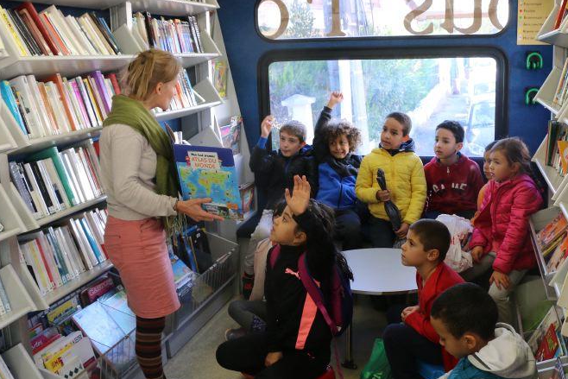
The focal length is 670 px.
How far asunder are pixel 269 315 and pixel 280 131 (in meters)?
2.21

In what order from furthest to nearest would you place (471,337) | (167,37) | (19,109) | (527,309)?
(167,37) → (527,309) → (19,109) → (471,337)

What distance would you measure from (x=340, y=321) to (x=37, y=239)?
139 cm

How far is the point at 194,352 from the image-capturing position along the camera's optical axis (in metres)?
3.94

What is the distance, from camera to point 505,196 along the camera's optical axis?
378 centimetres

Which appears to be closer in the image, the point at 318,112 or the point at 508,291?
the point at 508,291

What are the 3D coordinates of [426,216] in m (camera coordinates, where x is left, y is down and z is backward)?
(-1.01, 0.19, -4.71)

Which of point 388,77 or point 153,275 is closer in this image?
point 153,275

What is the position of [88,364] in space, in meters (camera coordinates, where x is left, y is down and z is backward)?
(0.90, 0.81, -3.11)

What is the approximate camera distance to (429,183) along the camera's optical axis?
4868mm

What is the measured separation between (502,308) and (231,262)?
1890 mm

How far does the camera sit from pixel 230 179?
289 centimetres

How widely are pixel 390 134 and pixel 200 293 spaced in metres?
1.72

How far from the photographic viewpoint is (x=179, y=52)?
438cm

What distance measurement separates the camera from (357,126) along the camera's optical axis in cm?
563

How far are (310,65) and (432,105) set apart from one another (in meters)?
1.06

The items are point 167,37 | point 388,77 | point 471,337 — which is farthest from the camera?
point 388,77

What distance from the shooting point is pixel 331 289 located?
284 cm

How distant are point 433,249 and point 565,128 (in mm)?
1226

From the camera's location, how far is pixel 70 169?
321cm

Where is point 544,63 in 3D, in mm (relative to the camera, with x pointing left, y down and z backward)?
(-1974, -956, -5017)

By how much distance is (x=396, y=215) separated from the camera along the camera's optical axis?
452 centimetres

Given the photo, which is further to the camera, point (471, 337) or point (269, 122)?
point (269, 122)
